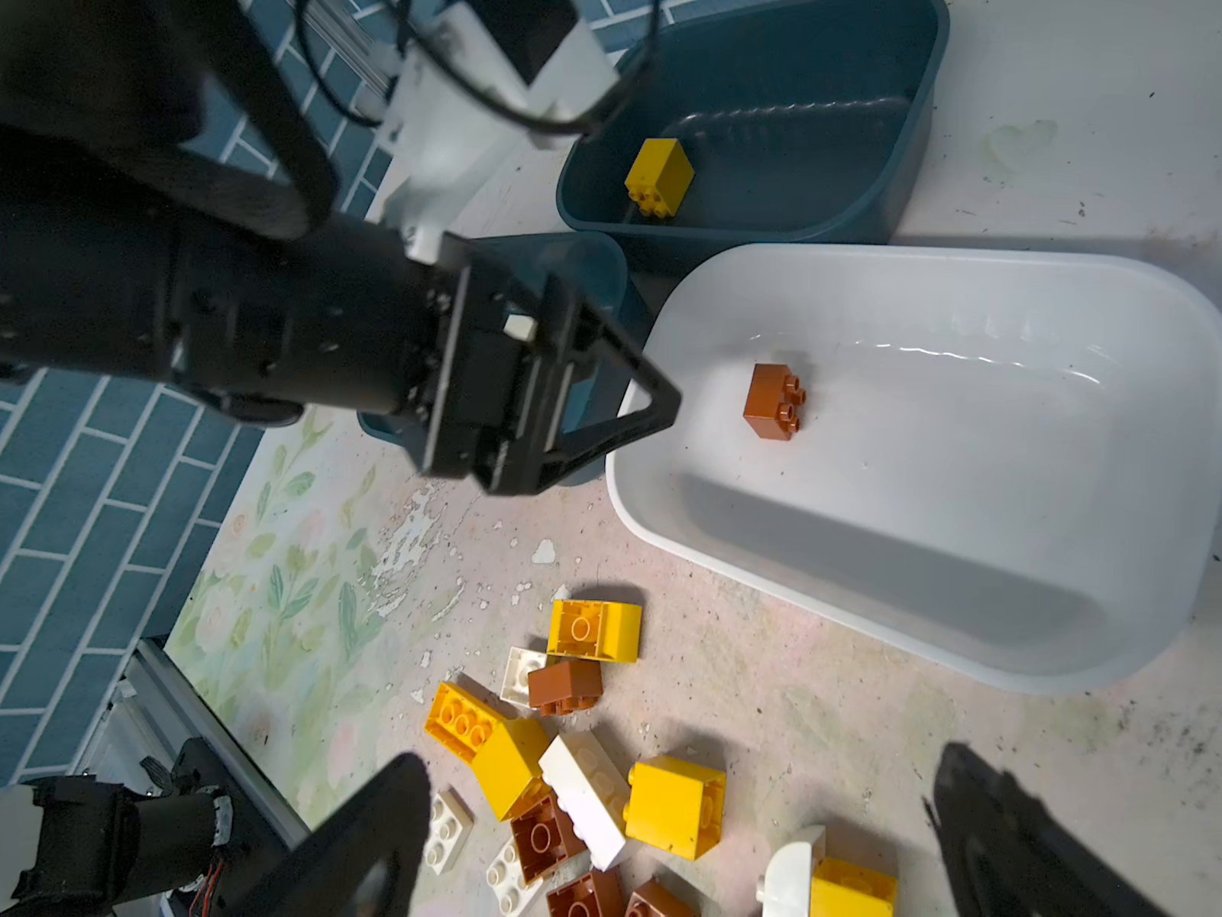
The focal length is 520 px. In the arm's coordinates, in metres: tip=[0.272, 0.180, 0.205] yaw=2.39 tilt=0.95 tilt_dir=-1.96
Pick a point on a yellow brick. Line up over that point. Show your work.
Yellow brick: pixel (677, 791)
Going straight down, the gripper lands at: (845, 734)
Gap right in the image ≈ -0.076 m
Gap up in the image ≈ -0.022 m
Image right, in the arm's axes = (cos(yaw), sin(yaw)) = (cos(2.39), sin(2.39)) = (-0.731, 0.683)
Image up, in the arm's axes = (-sin(yaw), cos(yaw)) = (-0.683, -0.731)
Move = gap right × image right + gap up × image up = -0.076 × (-0.731, 0.683) + (-0.022) × (-0.683, -0.731) = (0.071, -0.036) m
Target = tip + move = (0.272, 0.180) + (0.071, -0.036) = (0.343, 0.144) m
Distance to move = √(0.071² + (-0.036)²) = 0.080 m
Lined up before moving (within 0.02 m)? 0.080 ≥ 0.02, so no
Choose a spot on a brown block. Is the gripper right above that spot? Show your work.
Brown block: pixel (565, 689)
Going straight down, the gripper lands at: (845, 734)
Gap right in the image ≈ -0.148 m
Gap up in the image ≈ 0.022 m
Image right, in the arm's axes = (cos(yaw), sin(yaw)) = (cos(2.39), sin(2.39)) = (-0.731, 0.683)
Image up, in the arm's axes = (-sin(yaw), cos(yaw)) = (-0.683, -0.731)
Move = gap right × image right + gap up × image up = -0.148 × (-0.731, 0.683) + 0.022 × (-0.683, -0.731) = (0.093, -0.117) m
Target = tip + move = (0.272, 0.180) + (0.093, -0.117) = (0.365, 0.063) m
Distance to move = √(0.093² + (-0.117)²) = 0.149 m
Lined up (within 0.02 m)? 0.149 ≥ 0.02, so no
